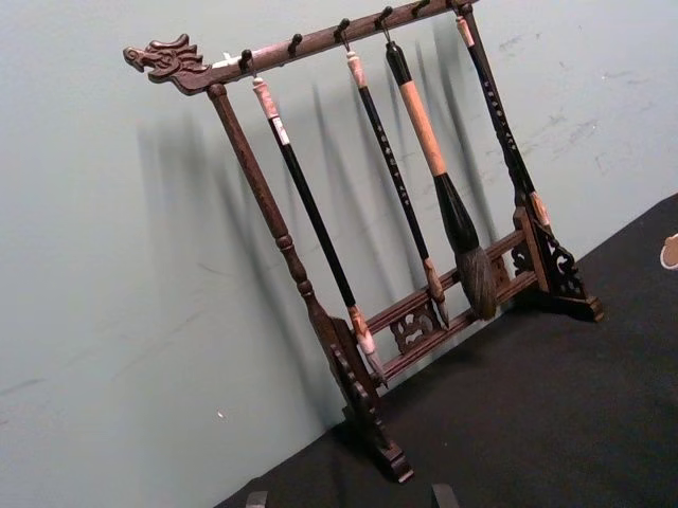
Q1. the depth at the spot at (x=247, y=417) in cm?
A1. 39.9 cm, roughly.

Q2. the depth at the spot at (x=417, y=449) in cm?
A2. 35.0 cm, roughly.

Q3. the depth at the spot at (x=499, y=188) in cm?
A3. 48.7 cm, roughly.

